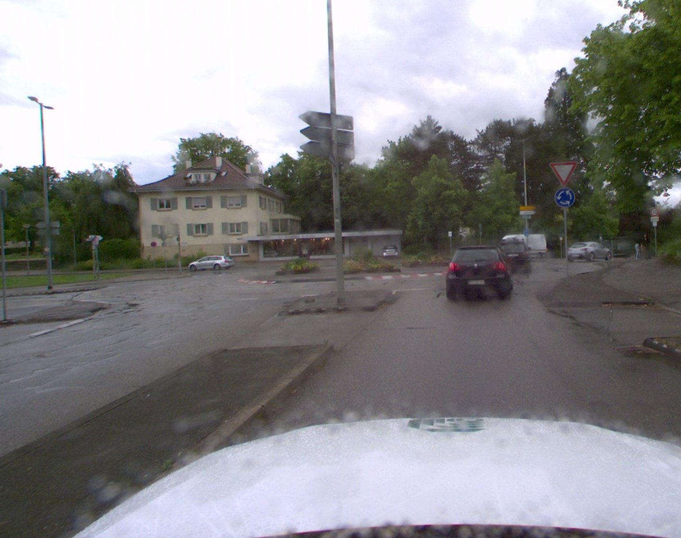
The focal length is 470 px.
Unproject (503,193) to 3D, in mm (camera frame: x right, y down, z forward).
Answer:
(18208, -8311, 49375)

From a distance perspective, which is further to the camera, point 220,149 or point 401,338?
point 220,149

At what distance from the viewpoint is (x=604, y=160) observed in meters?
22.0

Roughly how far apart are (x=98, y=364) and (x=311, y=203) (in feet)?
214

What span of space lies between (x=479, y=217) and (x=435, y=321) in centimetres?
4256

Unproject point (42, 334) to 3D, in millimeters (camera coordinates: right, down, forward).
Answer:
(-6372, 1361, 12117)

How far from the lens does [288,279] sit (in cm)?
2422

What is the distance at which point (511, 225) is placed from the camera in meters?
49.0

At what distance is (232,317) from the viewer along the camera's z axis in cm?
1182

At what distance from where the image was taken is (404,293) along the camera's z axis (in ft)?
46.8

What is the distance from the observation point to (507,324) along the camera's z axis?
817cm

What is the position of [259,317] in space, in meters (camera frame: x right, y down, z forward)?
(-1.71, 1.06, 11.37)

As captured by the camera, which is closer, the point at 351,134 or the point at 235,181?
the point at 351,134

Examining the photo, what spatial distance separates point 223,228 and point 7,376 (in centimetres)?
5385

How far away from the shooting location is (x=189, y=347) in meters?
8.31

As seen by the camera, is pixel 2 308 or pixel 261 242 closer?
pixel 2 308

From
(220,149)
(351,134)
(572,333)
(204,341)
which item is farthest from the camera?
(220,149)

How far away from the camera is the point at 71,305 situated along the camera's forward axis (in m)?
18.0

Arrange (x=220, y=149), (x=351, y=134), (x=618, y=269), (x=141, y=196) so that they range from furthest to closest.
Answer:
1. (x=220, y=149)
2. (x=141, y=196)
3. (x=618, y=269)
4. (x=351, y=134)

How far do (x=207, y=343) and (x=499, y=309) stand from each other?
19.1 ft

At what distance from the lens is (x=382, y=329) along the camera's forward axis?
8.51 meters

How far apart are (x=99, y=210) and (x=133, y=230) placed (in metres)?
4.40

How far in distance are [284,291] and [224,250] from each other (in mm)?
44126
